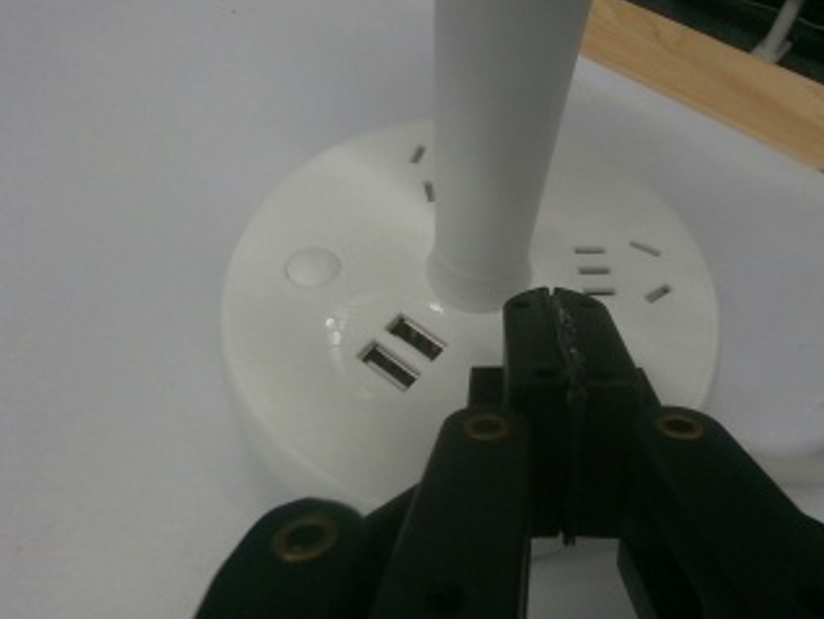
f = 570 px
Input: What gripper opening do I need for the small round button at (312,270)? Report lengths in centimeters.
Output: 1 centimeter
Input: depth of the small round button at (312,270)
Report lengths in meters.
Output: 0.13 meters
